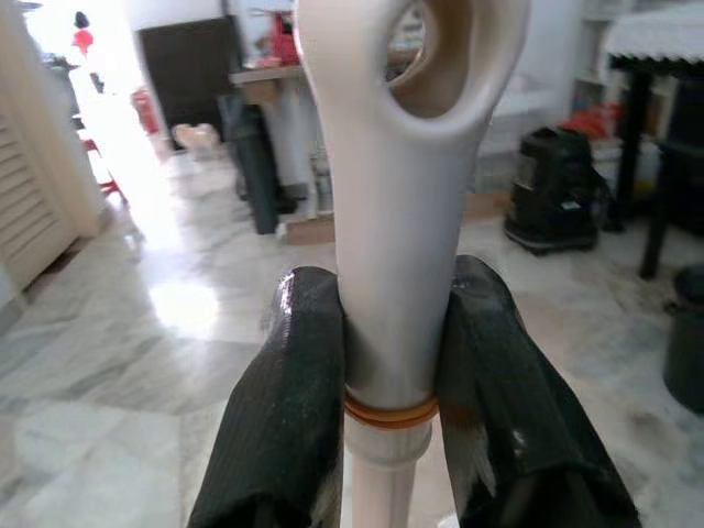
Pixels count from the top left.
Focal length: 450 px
Is distance camera to pixel x=398, y=315 smaller than 3.5 cm? No
How far away from the viewer does pixel x=485, y=274 sit? Tell me briefly. The range from the camera to pixel x=485, y=274 is 9.2 cm.
Along the optical axis, what's the offset from pixel x=355, y=183 to pixel x=611, y=397? Answer in a sentence. Taking pixel x=355, y=183 as the reference, pixel x=611, y=397 is farther away by 96.9 cm.
depth of pixel x=435, y=326
Tell me briefly. The camera depth at pixel x=435, y=326 is 8.2 cm.
Give the depth of pixel x=341, y=199 relative to the camera. Answer in a sentence. Seen from the camera, pixel x=341, y=199 lies at a depth of 7.1 cm.
